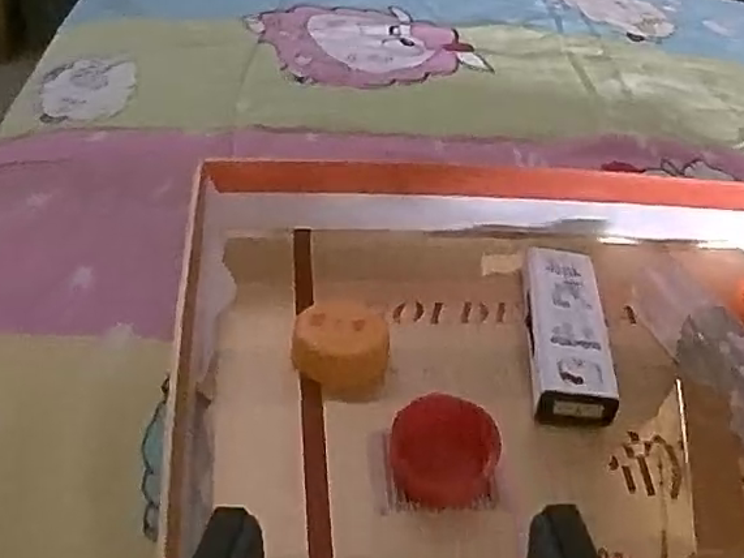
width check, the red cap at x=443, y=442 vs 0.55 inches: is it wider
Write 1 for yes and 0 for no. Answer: 1
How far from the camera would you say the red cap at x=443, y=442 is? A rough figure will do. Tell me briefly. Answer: That's 8 inches.
